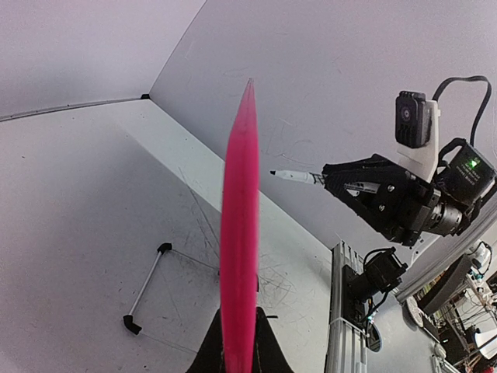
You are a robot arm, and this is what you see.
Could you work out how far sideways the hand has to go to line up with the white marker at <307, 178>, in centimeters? Looks like 5.9 centimeters to the right.
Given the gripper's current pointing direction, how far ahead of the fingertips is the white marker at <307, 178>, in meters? 0.153 meters along the approach axis.
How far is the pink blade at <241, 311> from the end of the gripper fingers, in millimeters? The fingertips are 42 millimeters from the pink blade at <241, 311>.
